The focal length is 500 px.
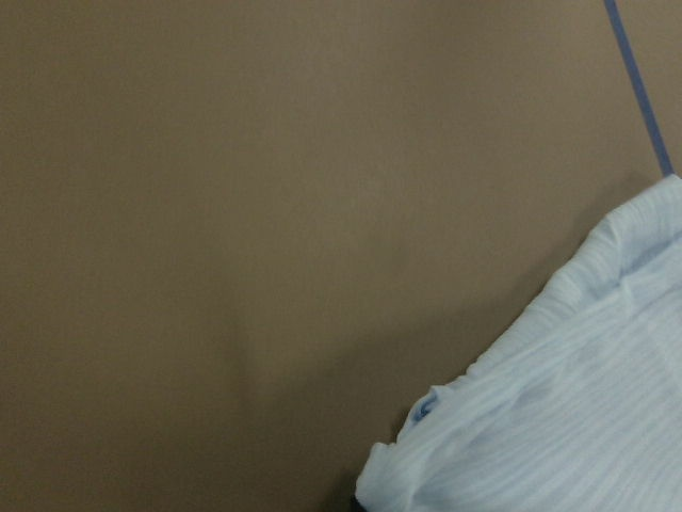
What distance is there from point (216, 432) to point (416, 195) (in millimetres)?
119

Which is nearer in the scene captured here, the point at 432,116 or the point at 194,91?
the point at 194,91

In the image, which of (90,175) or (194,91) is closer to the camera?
(90,175)

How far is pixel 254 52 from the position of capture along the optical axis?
0.20m

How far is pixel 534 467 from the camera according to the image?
18.3 centimetres

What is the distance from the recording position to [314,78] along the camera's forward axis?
207mm

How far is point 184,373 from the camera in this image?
6.08 inches

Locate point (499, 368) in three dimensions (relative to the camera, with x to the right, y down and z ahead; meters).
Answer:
(0.060, 0.042, 0.189)

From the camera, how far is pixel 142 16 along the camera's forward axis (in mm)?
188

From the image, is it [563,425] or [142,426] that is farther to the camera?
[563,425]

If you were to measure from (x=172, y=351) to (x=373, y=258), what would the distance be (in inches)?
3.14

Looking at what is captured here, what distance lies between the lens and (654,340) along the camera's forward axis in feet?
0.74

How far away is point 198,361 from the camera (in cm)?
15.7

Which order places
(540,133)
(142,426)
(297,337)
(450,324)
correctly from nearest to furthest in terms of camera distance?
1. (142,426)
2. (297,337)
3. (450,324)
4. (540,133)

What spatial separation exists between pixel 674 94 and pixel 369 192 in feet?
0.72

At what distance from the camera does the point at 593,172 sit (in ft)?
0.81

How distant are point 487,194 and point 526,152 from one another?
36 millimetres

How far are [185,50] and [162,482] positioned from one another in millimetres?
152

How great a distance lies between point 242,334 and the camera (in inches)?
6.47

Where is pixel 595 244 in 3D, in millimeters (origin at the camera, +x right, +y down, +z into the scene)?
(115, -6, 225)

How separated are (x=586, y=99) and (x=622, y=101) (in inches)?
1.07

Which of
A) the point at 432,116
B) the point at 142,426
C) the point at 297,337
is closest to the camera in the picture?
the point at 142,426

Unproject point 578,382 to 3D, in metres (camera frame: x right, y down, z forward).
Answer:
(0.097, 0.051, 0.203)
